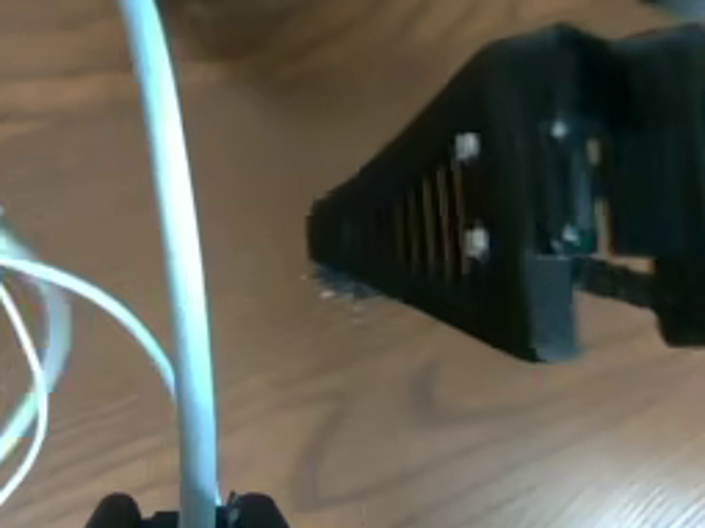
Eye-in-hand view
(1) Identify the one closer to the camera: the spot at (x=648, y=357) or the spot at (x=358, y=449).
Solution: spot at (x=358, y=449)
(2) What is the distance between the camera and the spot at (x=236, y=380), in meters? Leave out the unit.
Solution: 0.447
(3) How far back from the lens is the spot at (x=703, y=178), in meters? Leave out the unit.
Solution: 0.189
